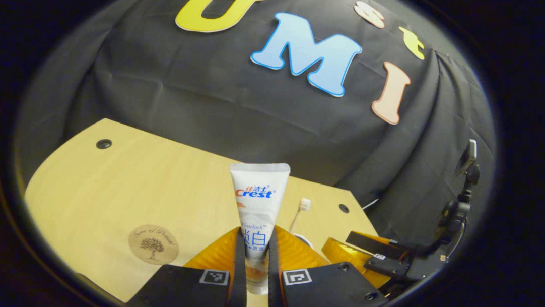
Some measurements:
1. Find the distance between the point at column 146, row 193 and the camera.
30.6 cm.
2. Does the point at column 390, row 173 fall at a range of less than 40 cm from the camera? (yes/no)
No.
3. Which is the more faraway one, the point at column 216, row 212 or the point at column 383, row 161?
The point at column 383, row 161.
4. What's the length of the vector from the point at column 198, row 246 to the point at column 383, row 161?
96.7 cm.
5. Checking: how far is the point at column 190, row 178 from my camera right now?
44.0 cm.
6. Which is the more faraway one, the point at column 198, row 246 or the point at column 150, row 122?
The point at column 150, row 122.
